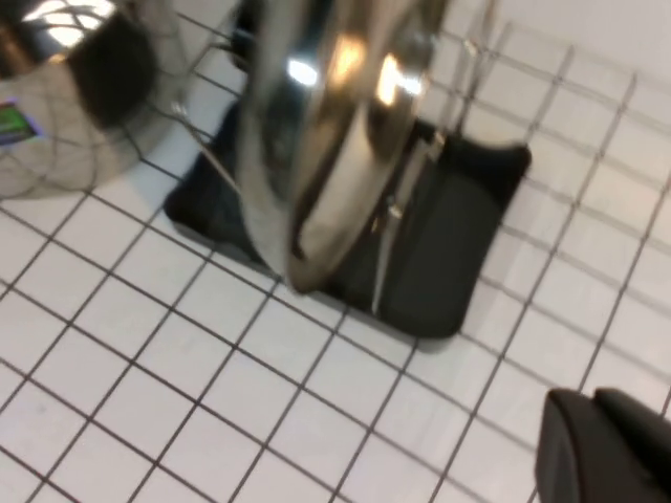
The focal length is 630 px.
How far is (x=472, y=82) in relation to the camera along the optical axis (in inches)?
18.36

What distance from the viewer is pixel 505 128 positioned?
1.487 ft

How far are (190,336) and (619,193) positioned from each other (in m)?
0.300

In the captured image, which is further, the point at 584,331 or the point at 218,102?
the point at 218,102

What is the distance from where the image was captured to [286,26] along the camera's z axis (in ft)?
0.694

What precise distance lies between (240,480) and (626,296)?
0.264 metres

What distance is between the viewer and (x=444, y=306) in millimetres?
402

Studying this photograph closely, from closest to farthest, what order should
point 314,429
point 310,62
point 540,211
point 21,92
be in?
1. point 310,62
2. point 21,92
3. point 314,429
4. point 540,211

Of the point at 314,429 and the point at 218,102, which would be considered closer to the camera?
the point at 314,429

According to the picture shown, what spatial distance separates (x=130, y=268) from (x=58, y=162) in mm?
79

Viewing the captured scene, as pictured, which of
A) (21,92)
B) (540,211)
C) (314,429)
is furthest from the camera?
(540,211)

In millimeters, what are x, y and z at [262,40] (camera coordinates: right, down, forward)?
(-24, -77, 219)

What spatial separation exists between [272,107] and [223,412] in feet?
0.714

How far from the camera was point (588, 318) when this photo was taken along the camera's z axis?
1.320 feet

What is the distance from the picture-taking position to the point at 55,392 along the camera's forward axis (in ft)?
1.267

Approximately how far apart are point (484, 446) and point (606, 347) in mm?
100

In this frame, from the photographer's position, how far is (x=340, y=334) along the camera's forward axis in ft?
1.307

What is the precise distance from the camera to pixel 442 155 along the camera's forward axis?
43.9 centimetres

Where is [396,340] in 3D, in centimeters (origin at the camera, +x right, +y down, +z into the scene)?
(3.9, 4.7, 39.7)

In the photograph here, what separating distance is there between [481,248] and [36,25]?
1.223ft

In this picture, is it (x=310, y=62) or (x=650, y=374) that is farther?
(x=650, y=374)

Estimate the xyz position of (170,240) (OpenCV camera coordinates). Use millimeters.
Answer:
(-109, -17, 425)

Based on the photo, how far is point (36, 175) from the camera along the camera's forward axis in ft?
1.328
